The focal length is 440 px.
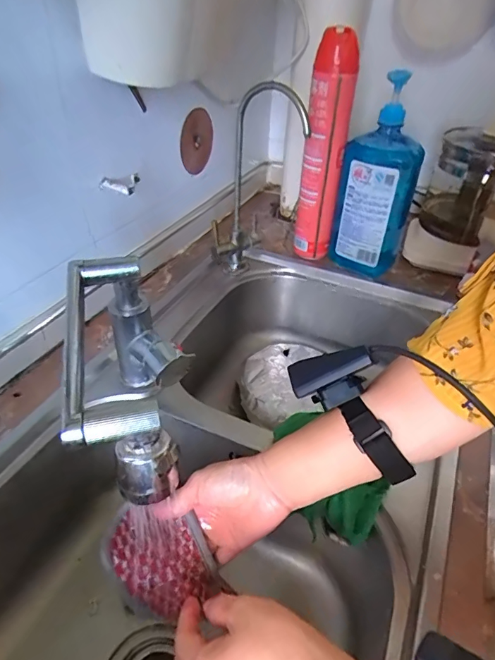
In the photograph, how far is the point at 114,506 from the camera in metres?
0.585

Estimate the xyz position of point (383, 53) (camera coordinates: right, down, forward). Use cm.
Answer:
(27.4, -55.6, 87.6)

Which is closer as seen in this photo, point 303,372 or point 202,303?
point 303,372

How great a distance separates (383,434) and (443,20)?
2.496ft

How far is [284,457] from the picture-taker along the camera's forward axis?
0.360m

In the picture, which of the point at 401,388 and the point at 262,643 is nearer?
the point at 262,643

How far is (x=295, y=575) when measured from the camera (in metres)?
0.510

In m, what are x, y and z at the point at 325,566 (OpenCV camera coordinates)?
(0.090, 0.274, 0.505)

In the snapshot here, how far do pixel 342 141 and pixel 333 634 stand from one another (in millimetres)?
638

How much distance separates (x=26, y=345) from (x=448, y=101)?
2.694 ft

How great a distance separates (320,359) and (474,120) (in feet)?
2.359

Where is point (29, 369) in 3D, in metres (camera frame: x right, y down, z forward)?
(-0.267, 0.048, 0.534)

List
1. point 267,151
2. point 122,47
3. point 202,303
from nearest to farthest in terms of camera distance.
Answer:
point 122,47 → point 202,303 → point 267,151

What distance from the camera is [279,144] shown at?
101.7cm

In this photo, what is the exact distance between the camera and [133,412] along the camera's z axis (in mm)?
325

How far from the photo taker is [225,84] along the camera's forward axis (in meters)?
0.726

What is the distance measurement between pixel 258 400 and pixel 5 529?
1.160ft

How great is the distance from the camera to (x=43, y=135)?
594 millimetres

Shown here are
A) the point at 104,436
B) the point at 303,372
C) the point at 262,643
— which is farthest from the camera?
the point at 303,372

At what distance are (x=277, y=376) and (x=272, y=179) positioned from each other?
1.874ft

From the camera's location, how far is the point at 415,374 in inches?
12.98

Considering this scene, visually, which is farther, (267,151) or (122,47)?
(267,151)

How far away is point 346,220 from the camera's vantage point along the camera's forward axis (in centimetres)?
70.6
